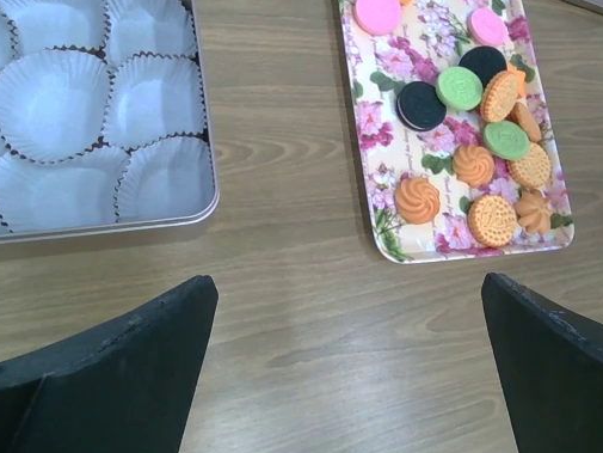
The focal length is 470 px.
- Camera stays still; the orange swirl cookie near (416, 197) moves. Right or left to be horizontally centred?
= left
- The flowered tray near (429, 41) doesn't move. Which direction in the frame, up or down, does the orange swirl cookie near (416, 197) have to travel to reach it?
= up
- is the flowered tray near (429, 41) on the left or right of the robot's hand in this shot?
= right
